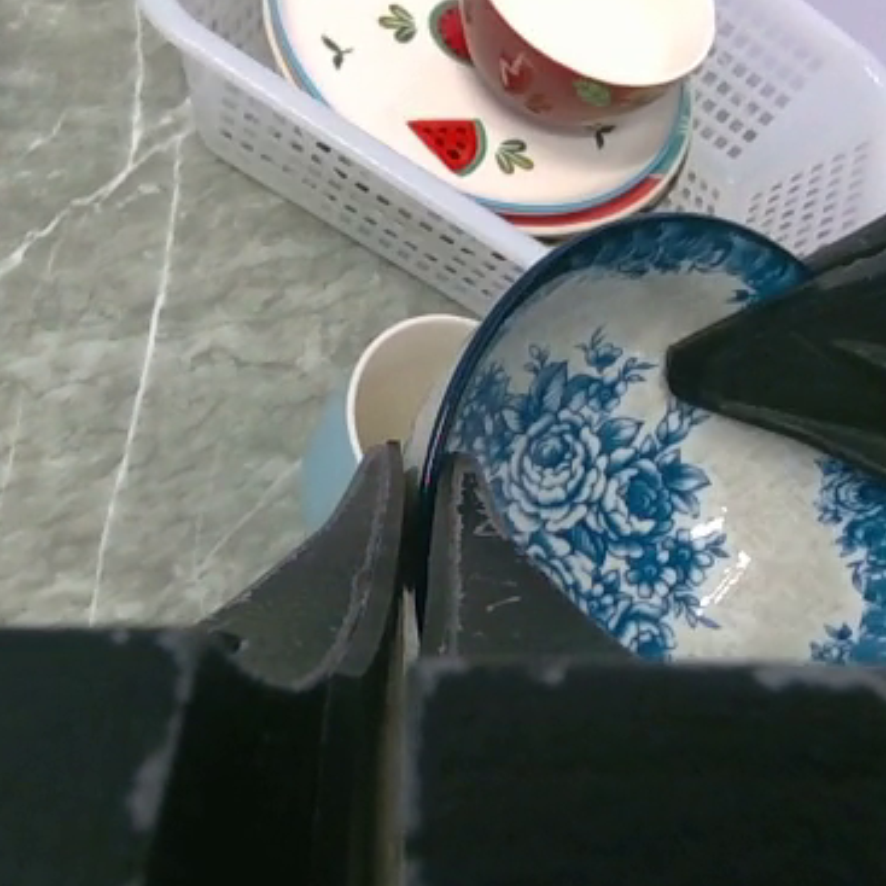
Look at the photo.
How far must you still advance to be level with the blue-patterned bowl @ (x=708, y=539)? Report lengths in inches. 0.7
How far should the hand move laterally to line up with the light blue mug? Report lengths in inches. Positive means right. -1.1
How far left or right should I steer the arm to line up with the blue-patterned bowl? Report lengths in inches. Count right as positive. 2.2
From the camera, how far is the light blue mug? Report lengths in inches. 14.0
